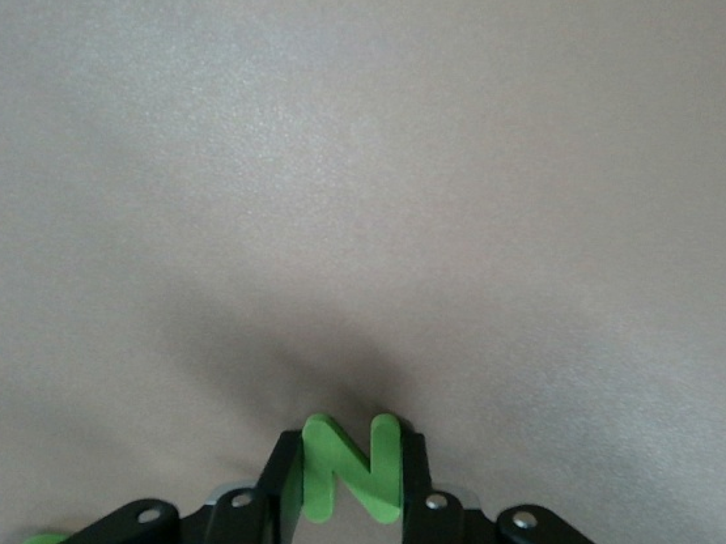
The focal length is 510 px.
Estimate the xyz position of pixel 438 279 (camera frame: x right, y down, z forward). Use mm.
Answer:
(23, 2, 154)

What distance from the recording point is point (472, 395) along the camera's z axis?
15.6 cm

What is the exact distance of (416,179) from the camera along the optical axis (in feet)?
0.501

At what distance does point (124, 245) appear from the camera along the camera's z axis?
0.154 meters

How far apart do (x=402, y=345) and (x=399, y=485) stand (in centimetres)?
4.1

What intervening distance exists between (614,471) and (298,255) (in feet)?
0.398

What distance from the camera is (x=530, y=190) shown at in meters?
0.152

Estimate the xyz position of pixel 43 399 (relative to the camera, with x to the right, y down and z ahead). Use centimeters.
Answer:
(-9.8, 3.9, 15.7)

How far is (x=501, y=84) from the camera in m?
0.151

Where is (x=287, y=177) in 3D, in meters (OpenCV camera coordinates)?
(-0.022, -0.028, 0.153)

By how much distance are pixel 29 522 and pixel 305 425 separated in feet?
0.309

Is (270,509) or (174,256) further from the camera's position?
(174,256)

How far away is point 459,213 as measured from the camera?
15.3 cm

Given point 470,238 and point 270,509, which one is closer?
point 270,509

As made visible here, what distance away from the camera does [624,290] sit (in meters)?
0.154

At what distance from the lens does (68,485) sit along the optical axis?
15.8cm

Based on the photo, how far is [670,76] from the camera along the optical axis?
150 millimetres

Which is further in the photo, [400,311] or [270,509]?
[400,311]

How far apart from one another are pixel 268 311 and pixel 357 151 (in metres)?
0.055

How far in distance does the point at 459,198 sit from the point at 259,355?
0.077 m

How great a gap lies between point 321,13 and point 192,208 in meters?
0.069
